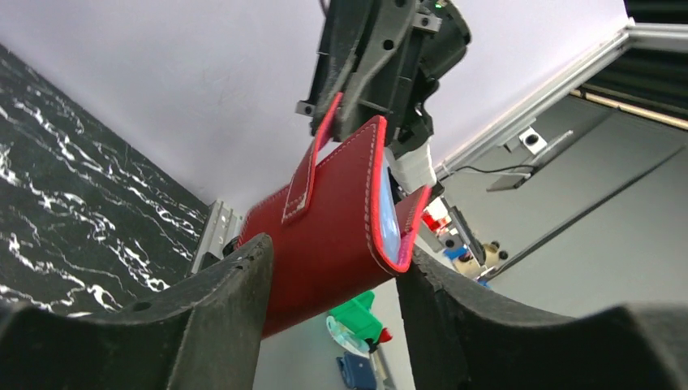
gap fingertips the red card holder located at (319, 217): 18 mm.
